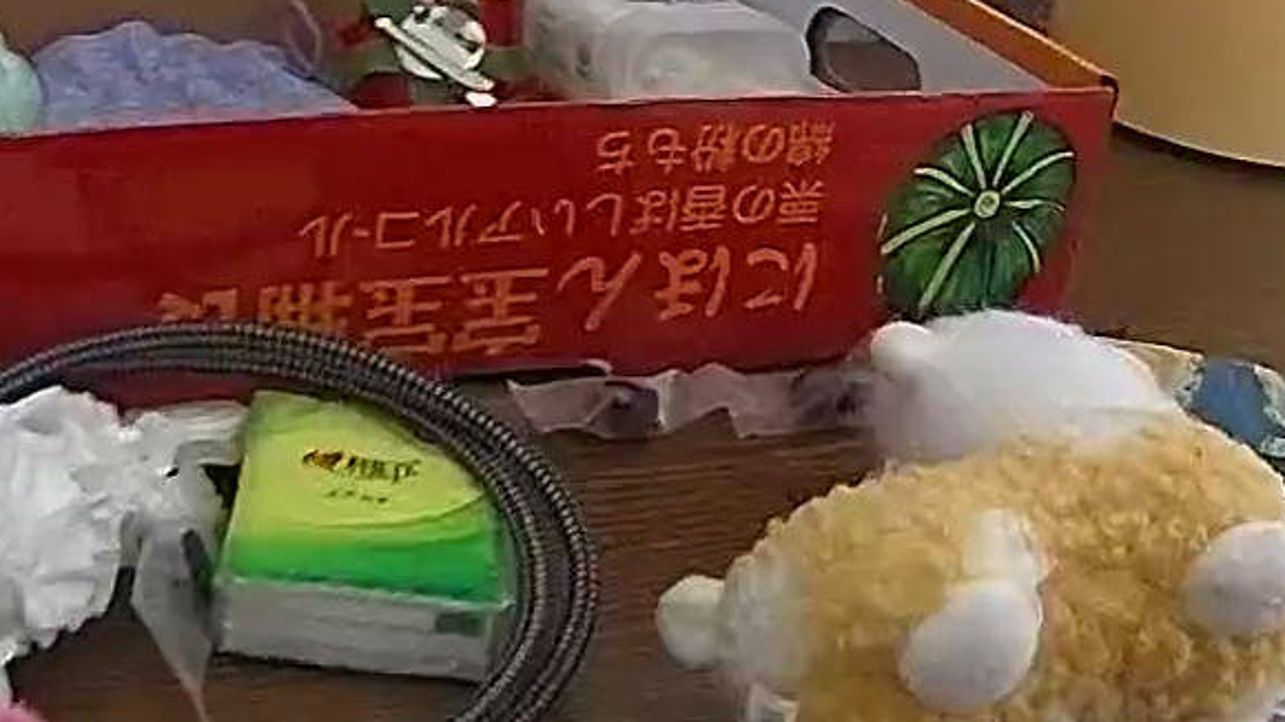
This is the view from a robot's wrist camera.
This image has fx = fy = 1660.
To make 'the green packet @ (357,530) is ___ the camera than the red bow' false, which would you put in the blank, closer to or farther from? farther from
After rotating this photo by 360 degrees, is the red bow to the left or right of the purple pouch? right
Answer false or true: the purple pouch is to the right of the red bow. false
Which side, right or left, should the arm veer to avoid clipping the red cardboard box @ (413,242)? right
